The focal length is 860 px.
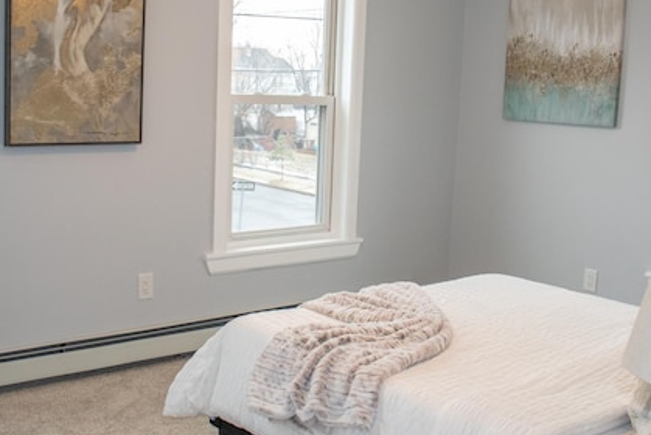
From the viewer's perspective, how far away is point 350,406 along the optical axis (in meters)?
2.47

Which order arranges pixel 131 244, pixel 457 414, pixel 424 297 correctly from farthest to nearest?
pixel 131 244
pixel 424 297
pixel 457 414

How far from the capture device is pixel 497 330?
10.1 ft

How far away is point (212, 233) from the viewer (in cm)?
422

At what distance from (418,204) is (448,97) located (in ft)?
2.20

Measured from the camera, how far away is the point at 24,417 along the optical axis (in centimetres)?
337

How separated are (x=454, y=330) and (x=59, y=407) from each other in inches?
65.0

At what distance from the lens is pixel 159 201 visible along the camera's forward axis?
4.01 metres

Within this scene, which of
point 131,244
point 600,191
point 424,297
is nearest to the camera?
point 424,297

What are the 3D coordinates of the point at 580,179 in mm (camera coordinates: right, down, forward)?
(1373, -205, 4741)

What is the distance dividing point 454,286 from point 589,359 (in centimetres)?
94

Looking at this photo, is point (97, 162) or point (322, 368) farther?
point (97, 162)

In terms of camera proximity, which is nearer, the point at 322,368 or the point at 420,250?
the point at 322,368

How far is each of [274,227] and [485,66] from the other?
164cm

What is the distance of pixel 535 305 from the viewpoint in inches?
135

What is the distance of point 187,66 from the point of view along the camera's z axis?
4.02 meters

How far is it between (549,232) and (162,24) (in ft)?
7.96

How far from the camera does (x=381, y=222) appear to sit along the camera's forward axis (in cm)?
498

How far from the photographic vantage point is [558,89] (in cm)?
477

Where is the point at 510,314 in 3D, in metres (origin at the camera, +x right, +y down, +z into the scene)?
(0.69, 0.36, 3.27)

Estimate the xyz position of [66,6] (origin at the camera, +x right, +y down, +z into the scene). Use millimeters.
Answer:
(-1077, -875, 3535)

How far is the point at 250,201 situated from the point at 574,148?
1779 mm

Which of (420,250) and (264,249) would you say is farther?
(420,250)
